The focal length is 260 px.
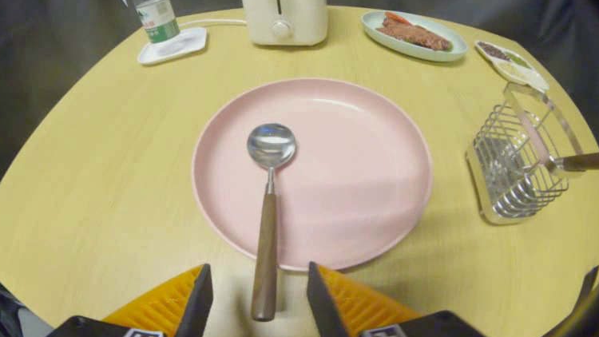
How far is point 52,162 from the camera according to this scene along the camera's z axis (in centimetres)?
24.4

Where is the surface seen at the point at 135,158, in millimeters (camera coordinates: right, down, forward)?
(-179, -13, 247)

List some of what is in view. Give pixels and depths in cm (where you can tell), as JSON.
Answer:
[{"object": "metal spoon", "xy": [266, 221], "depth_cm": 17.3}, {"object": "wooden-handled utensil", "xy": [591, 160]}, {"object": "wire cutlery holder", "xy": [513, 170]}, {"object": "round wooden table", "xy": [104, 189], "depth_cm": 22.1}, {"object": "small dish", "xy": [513, 64]}, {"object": "white toaster", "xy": [281, 1], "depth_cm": 30.1}]

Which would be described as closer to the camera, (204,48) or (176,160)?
(176,160)

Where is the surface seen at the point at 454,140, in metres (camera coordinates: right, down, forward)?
(0.181, -0.036, 0.264)

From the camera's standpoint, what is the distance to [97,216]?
200 millimetres

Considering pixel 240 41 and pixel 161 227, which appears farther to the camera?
pixel 240 41

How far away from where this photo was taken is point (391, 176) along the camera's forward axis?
0.228m

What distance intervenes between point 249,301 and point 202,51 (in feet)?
1.468

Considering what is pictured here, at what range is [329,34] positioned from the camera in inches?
16.86

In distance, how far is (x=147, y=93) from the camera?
328 mm

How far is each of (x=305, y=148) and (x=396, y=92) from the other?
168mm

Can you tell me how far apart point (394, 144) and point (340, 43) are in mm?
272

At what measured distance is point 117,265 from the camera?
0.563 feet

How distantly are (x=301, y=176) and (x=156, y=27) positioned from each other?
39.9cm

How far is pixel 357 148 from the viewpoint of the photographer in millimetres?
248

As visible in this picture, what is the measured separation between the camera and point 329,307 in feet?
0.333

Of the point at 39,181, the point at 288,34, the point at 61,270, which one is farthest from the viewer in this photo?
the point at 288,34
